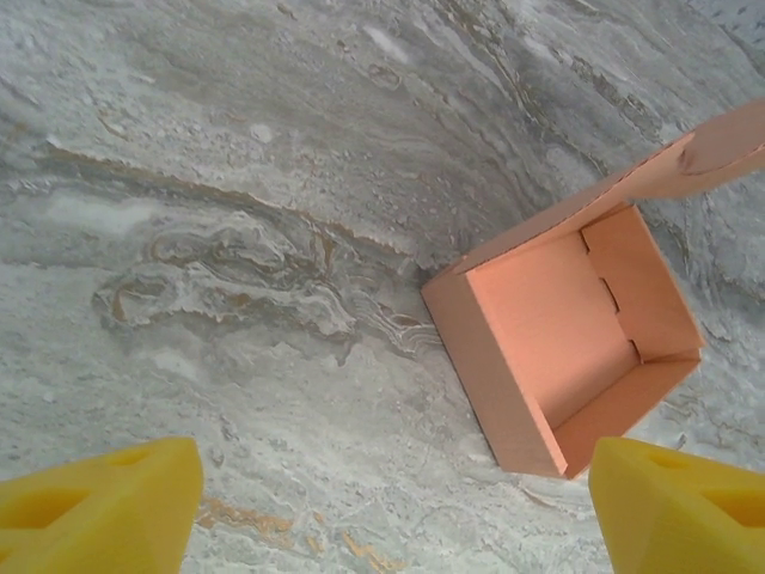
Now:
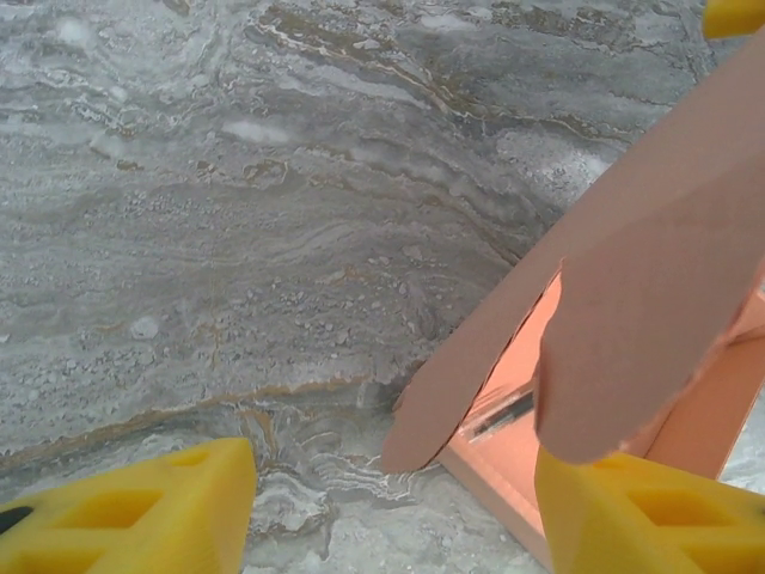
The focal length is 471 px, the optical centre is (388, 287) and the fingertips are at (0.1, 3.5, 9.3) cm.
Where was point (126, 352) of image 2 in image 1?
[241, 142]
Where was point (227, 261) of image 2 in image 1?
[337, 121]
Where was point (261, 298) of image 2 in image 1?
[353, 160]
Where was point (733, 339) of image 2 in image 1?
[652, 356]
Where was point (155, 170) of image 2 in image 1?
[305, 27]
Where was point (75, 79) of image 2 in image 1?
out of view
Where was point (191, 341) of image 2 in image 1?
[293, 162]
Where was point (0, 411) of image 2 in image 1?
[132, 132]
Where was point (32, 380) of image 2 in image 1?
[164, 123]
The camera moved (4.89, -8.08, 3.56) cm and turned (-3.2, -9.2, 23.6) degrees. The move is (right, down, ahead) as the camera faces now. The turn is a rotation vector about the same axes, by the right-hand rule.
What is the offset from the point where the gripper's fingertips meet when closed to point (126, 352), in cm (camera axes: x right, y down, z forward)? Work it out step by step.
Match in image 1: (241, 142)
Lens distortion: small
Corrected for the turn = (241, 142) rotated by (3.2, 9.2, -23.6) degrees = (268, 175)
Parallax in y = 175 - 352 = -177 px
Pixels from centre = 175 - 287 = -112 px
Depth = (focal length · move down - pixels from centre · move ahead) / parallax = (471 · (-8.08) - (-112) · 3.56) / (-177) = (-3805.68 - (-398.72)) / (-177) = -3406.96 / (-177) = 19.2 cm
Right of the camera ≈ -10.8 cm
Down from the camera ≈ 2.7 cm
From the fingertips = (right, down, depth) - fingertips = (-10.8, 2.7, 19.2) - (0.1, 3.5, 9.3) = (-10.9, -0.8, 9.9) cm
Would the fingertips close on that exact spot? no
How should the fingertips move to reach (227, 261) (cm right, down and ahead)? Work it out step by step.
Match in image 1: (337, 121)
Lens distortion: small
Corrected for the turn = (337, 121) rotated by (3.2, 9.2, -23.6) degrees = (343, 114)
Parallax in y = 114 - 261 = -147 px
Pixels from centre = 114 - 287 = -173 px
Depth = (focal length · move down - pixels from centre · move ahead) / parallax = (471 · (-8.08) - (-173) · 3.56) / (-147) = (-3805.68 - (-615.88)) / (-147) = -3189.8 / (-147) = 21.7 cm
Right of the camera = (x - centre x) · depth / focal length = (227 - 388) · 21.7 / 471 = -7.4 cm
Down from the camera = (y - centre y) · depth / focal length = (261 - 287) · 21.7 / 471 = -1.2 cm
From the fingertips = (right, down, depth) - fingertips = (-7.4, -1.2, 21.7) - (0.1, 3.5, 9.3) = (-7.5, -4.7, 12.4) cm
Would the fingertips close on that exact spot? no
